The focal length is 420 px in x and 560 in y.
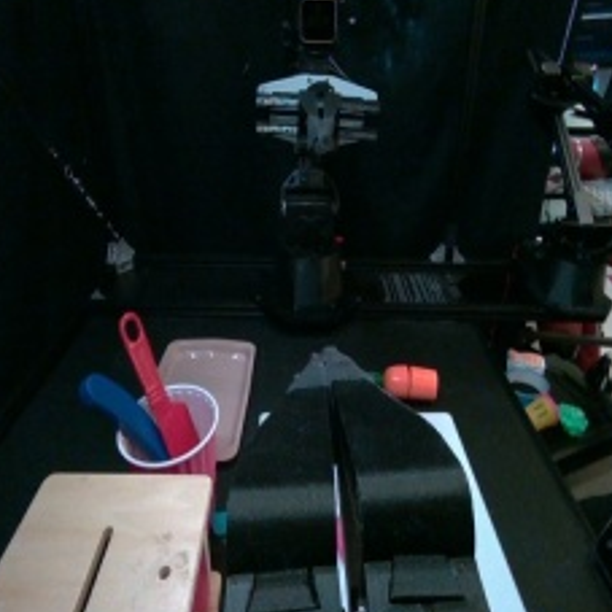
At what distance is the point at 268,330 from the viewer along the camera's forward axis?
725mm

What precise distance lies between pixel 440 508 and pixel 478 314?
722 mm

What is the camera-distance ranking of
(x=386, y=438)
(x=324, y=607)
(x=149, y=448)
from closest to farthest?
1. (x=324, y=607)
2. (x=386, y=438)
3. (x=149, y=448)

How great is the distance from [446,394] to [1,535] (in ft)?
1.81

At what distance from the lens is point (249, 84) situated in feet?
2.58

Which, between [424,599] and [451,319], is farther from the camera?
[451,319]

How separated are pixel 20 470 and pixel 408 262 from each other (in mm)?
710

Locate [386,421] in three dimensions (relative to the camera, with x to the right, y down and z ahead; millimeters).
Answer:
(18, 20, 96)

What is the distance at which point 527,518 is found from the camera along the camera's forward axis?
1.473ft

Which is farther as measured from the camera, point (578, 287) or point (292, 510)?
point (578, 287)

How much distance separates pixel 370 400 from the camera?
10.8 cm

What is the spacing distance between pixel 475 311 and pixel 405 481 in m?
0.72

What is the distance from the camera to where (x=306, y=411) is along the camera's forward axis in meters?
0.10

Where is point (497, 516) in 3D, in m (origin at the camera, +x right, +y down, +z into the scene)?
(0.033, 0.027, 0.071)

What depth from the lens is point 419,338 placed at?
70.2 centimetres

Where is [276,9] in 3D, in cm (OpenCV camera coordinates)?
(-5.2, -39.1, 74.0)

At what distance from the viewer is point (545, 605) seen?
381 millimetres

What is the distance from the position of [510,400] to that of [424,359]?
0.427 ft

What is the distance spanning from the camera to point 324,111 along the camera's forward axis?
532 millimetres

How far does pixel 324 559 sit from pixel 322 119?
1.686 feet

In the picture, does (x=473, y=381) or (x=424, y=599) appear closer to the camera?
(x=424, y=599)

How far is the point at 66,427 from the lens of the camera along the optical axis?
55.7 centimetres

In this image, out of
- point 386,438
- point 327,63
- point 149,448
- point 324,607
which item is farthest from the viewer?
point 327,63
